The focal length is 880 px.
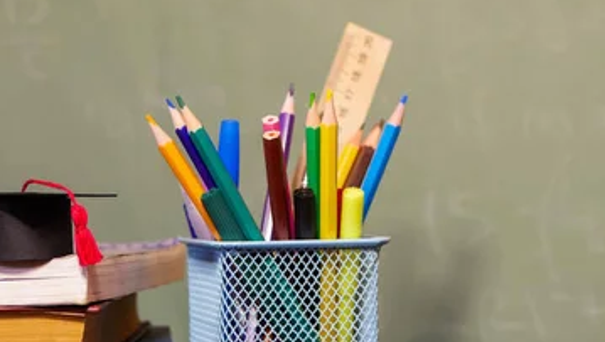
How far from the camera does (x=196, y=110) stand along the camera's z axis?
30.9 inches

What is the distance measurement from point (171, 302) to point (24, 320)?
301 mm

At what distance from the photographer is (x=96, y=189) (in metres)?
0.79

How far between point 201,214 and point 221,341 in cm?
8

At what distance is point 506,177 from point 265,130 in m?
0.32

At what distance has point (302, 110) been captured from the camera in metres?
0.77

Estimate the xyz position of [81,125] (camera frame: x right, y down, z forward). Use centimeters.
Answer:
(-19, -4, 79)

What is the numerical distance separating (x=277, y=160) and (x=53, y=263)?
0.14 meters

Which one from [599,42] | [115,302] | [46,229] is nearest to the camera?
[46,229]

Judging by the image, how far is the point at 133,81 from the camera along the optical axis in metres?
0.79

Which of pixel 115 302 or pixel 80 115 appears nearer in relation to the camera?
pixel 115 302

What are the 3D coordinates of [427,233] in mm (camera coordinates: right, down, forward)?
(110, 55, 765)

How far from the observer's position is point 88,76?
79 cm

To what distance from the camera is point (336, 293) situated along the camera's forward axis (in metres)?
0.53

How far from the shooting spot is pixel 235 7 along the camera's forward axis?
783 mm

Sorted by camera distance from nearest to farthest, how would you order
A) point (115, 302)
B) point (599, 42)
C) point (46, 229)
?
point (46, 229) < point (115, 302) < point (599, 42)

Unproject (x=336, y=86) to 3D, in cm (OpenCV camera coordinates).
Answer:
(2, -6, 61)

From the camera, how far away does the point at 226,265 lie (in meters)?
0.52

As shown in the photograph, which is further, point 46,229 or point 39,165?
point 39,165

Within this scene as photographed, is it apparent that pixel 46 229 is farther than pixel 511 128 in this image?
No

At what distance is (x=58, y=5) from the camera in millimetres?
796

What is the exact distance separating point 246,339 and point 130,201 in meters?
0.30

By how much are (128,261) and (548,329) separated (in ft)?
1.27
